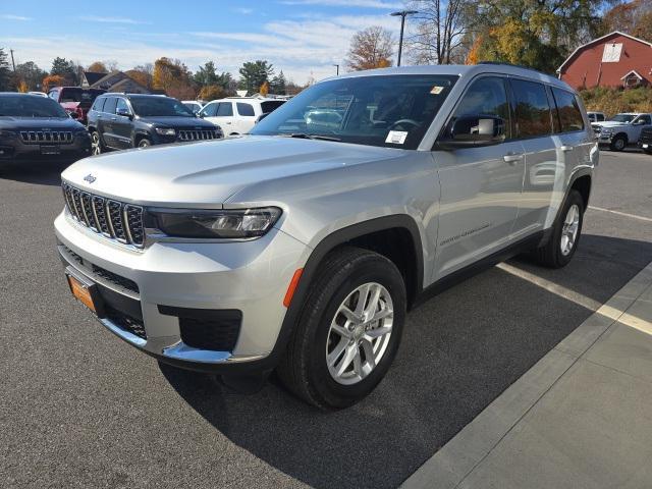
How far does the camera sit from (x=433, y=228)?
2924mm

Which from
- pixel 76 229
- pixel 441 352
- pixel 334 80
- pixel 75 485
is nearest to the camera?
pixel 75 485

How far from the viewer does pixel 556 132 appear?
14.9ft

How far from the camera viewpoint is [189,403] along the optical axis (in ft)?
8.73

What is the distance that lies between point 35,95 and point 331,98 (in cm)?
987

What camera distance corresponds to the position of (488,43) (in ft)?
133

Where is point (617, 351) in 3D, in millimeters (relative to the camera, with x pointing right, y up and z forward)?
(1973, -727, 3328)

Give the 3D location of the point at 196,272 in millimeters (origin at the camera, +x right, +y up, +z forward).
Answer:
(-530, -114, 2008)

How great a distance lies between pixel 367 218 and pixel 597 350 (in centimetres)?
203

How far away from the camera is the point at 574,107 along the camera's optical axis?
5.11 metres

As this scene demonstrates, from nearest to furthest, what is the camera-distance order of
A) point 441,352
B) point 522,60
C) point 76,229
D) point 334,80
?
point 76,229 < point 441,352 < point 334,80 < point 522,60

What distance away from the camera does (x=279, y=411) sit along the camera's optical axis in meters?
2.62

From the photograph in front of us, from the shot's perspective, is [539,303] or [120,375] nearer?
[120,375]

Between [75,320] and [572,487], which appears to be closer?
[572,487]

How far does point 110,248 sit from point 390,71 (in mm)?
2381

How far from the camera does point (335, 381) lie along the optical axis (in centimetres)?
250

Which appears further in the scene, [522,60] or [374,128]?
[522,60]

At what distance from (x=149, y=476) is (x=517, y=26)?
144 ft

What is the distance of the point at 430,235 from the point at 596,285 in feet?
8.58

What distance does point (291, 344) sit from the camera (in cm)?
229

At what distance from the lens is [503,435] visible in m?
2.44

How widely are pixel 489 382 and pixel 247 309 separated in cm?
166

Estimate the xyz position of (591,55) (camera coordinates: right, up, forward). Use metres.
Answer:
(24.85, 17.70, 46.09)
